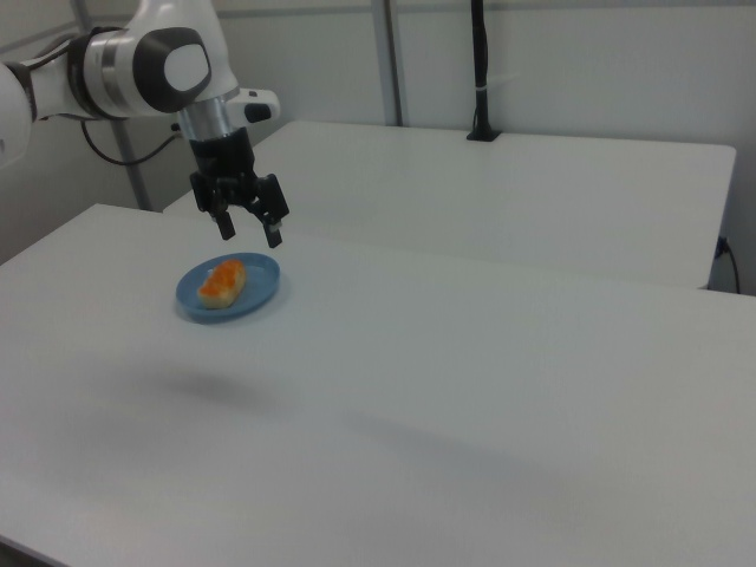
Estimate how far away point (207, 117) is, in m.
0.89
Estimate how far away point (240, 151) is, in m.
0.93
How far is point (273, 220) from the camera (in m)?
0.95
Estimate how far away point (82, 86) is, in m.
0.81
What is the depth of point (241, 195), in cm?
95.7
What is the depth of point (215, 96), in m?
0.88
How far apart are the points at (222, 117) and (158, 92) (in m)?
0.12
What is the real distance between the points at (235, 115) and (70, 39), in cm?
20.4
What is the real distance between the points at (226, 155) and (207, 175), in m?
0.04
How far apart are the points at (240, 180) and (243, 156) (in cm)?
3.3
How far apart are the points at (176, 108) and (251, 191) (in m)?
0.17
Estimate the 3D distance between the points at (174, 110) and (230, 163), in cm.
12.5
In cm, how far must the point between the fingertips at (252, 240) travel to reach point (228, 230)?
4.5
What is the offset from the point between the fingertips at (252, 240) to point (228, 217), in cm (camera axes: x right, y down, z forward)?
-3.7, -3.3, 1.5
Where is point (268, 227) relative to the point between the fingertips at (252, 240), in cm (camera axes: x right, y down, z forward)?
3.1, -1.5, -4.8
